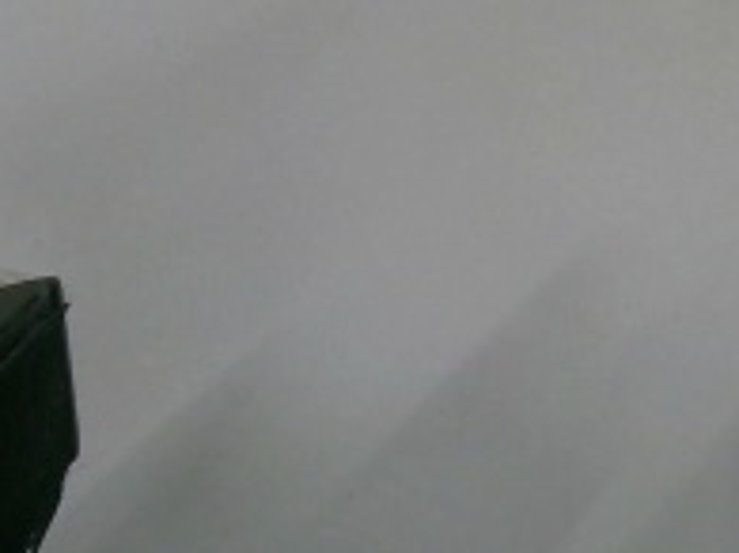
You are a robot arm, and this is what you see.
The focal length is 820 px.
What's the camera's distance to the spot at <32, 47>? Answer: 15.4 cm
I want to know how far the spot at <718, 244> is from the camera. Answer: 14.0 cm
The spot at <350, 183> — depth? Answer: 14.3 cm
